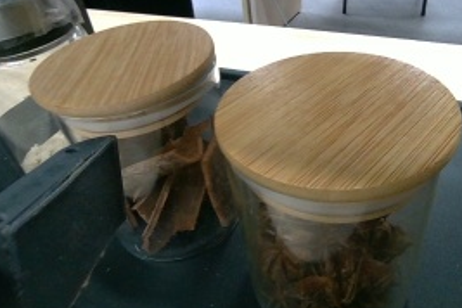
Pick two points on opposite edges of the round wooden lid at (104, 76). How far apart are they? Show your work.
Real span ≈ 6.3 cm
Endpoints: (34, 98), (211, 43)
Span in pixels = √((211 - 34)² + (98 - 43)²) = 185 px
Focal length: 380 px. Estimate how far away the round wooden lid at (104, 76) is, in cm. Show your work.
Depth = focal length · real span / span in pixels = 380 · 6.3 / 185 = 12.9 cm
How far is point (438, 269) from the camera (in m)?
0.156
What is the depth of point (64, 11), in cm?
16.7
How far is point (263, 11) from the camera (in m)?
1.768
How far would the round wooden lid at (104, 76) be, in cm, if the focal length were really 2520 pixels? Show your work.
Depth = focal length · real span / span in pixels = 2520 · 6.3 / 185 = 85.8 cm
